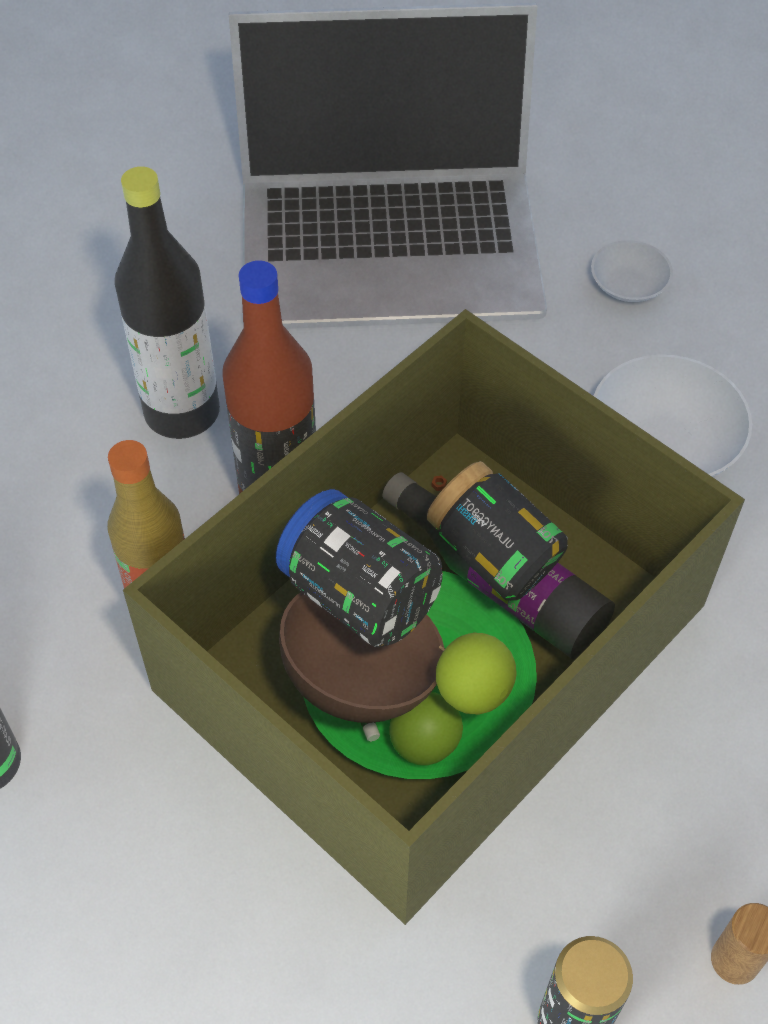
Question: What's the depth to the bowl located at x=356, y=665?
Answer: About 1161 millimetres

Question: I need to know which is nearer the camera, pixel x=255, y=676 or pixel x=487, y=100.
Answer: Pixel x=255, y=676

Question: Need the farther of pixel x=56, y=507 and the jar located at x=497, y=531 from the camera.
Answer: Pixel x=56, y=507

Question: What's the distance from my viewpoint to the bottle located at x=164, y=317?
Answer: About 1227 millimetres

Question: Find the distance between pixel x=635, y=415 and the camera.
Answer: About 1384 millimetres

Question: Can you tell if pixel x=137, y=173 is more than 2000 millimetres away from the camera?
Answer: No

